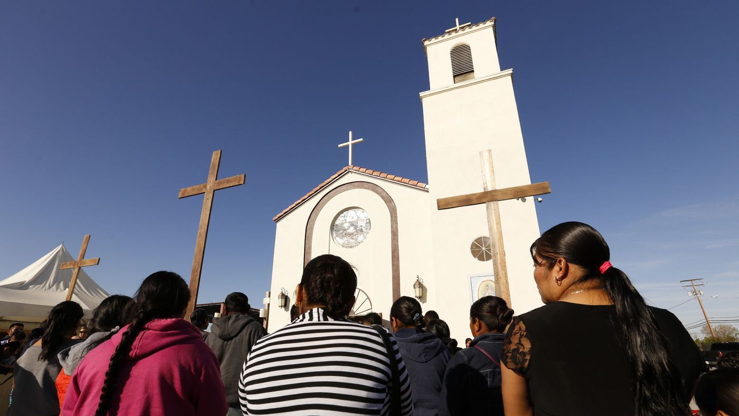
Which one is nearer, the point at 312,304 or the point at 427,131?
the point at 312,304

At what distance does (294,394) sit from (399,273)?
10.5 metres

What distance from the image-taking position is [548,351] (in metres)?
1.40

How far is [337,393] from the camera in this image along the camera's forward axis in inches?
53.8

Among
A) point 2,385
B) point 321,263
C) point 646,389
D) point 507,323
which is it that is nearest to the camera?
point 646,389

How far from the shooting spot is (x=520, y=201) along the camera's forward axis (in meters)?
10.0

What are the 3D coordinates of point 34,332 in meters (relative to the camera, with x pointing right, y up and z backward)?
(-3.50, -1.30, -3.67)

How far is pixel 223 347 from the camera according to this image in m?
3.64

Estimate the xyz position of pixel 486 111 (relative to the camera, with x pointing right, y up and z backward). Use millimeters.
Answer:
(3935, 3245, -11789)

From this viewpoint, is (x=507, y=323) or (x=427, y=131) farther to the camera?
(x=427, y=131)

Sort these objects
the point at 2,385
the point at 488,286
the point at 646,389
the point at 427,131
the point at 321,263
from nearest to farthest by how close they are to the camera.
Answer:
the point at 646,389, the point at 321,263, the point at 2,385, the point at 488,286, the point at 427,131

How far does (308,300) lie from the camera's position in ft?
5.51

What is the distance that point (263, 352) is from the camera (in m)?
1.51

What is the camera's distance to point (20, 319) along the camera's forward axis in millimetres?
10906

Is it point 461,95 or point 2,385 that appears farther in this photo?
point 461,95

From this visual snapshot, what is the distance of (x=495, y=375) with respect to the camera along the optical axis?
2410 mm

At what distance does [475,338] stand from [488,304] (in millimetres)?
299

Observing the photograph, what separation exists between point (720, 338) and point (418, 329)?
1692 inches

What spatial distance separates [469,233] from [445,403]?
8.31m

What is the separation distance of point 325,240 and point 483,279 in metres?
6.05

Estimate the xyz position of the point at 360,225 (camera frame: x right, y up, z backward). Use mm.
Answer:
(-325, -660, -13141)

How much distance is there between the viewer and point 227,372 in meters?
3.52

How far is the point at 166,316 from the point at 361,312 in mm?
10459
